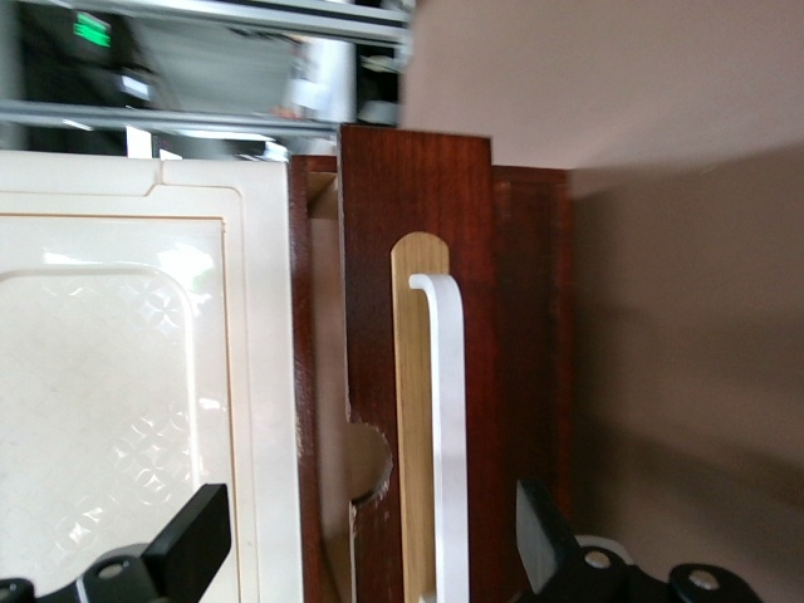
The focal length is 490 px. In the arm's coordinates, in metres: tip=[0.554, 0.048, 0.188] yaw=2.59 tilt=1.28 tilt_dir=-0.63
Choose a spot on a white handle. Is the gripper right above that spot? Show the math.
White handle: pixel (442, 292)
Going straight down, the gripper lands at: (776, 408)
Gap right in the image: about -0.036 m
Gap up in the image: about 0.054 m
Image right, in the arm's axes = (cos(yaw), sin(yaw)) = (cos(2.59), sin(2.59)) = (-0.852, 0.524)
Image up, in the arm's axes = (-sin(yaw), cos(yaw)) = (-0.524, -0.852)
Move = gap right * image right + gap up * image up = -0.036 * (-0.852, 0.524) + 0.054 * (-0.524, -0.852) = (0.002, -0.065) m
Target = tip + move = (0.554, 0.048) + (0.002, -0.065) = (0.556, -0.017) m
Distance to move = sqrt(0.002^2 + (-0.065)^2) = 0.065 m
Lined up (within 0.02 m)? 0.065 >= 0.02, so no
